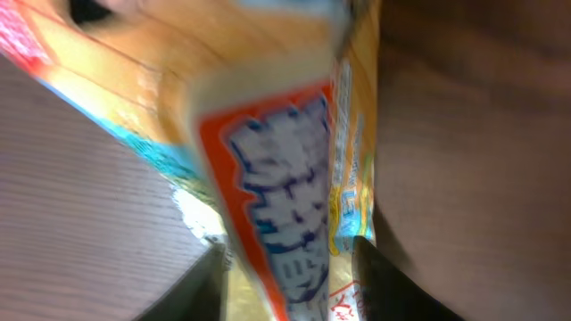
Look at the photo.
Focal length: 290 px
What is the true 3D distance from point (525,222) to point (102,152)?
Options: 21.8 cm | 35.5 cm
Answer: 21.8 cm
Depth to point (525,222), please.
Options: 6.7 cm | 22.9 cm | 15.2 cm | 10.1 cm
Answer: 15.2 cm
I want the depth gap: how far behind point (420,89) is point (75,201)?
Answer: 2.1 cm
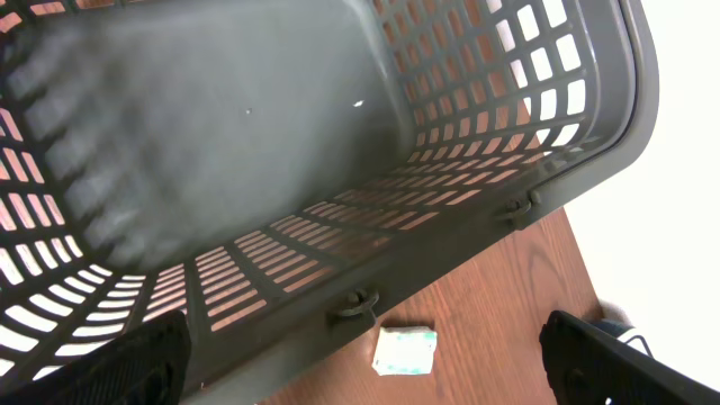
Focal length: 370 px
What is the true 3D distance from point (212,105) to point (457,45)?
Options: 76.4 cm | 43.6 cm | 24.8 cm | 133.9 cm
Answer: 24.8 cm
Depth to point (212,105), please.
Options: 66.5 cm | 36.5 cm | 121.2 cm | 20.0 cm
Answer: 36.5 cm
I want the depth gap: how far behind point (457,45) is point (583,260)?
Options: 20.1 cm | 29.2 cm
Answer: 29.2 cm
